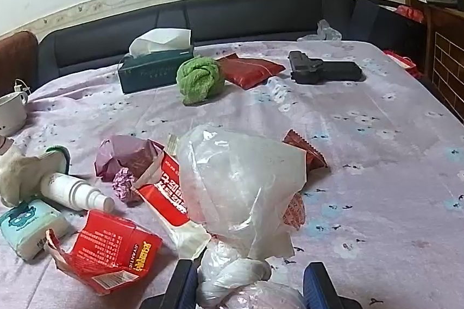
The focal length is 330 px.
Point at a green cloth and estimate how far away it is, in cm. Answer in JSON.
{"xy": [198, 76], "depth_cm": 46.4}
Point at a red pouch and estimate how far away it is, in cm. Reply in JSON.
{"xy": [243, 71], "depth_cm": 53.9}
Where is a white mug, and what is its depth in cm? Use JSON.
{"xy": [5, 115], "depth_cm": 48.3}
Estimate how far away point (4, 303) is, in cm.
19.7
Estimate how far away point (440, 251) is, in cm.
20.5
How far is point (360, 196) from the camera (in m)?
0.268
